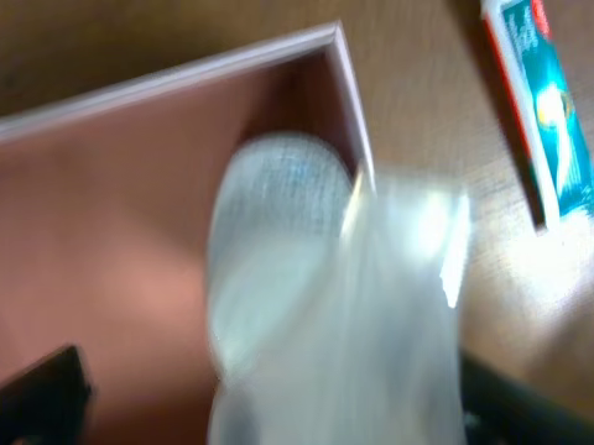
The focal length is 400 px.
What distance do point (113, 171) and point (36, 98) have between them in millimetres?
51

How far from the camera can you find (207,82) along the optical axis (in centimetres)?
19.3

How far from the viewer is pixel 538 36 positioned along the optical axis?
18.8cm

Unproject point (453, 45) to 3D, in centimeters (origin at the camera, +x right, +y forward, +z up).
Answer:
(7.7, 20.6, 8.8)

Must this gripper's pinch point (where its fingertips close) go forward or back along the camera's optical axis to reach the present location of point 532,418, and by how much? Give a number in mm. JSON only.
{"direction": "back", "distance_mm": 32}

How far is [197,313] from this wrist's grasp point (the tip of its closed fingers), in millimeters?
134

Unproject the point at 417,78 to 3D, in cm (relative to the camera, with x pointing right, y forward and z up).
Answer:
(6.0, 20.8, 7.2)

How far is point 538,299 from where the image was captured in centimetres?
24.4

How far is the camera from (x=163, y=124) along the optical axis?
0.638ft

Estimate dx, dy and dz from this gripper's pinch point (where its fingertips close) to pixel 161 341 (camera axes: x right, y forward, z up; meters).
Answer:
(-0.067, 0.126, -0.034)

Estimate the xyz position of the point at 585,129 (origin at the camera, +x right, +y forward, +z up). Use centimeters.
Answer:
(15.2, 22.4, 4.9)

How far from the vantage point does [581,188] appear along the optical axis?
0.720 ft

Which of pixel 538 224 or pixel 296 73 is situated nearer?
pixel 296 73

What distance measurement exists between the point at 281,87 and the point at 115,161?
9.1 cm

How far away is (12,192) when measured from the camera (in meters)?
0.19

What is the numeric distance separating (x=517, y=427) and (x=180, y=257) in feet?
0.58

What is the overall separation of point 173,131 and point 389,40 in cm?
11.6

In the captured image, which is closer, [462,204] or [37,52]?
[37,52]

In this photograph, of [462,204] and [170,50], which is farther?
[462,204]

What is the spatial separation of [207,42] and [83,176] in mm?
91

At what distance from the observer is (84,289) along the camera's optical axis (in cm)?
20.9

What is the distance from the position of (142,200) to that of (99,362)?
9.9 centimetres

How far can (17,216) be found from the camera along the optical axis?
196 millimetres

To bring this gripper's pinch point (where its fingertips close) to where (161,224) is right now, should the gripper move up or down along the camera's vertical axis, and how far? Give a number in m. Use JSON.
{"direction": "up", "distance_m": 0.033}

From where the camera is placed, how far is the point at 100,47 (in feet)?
0.61
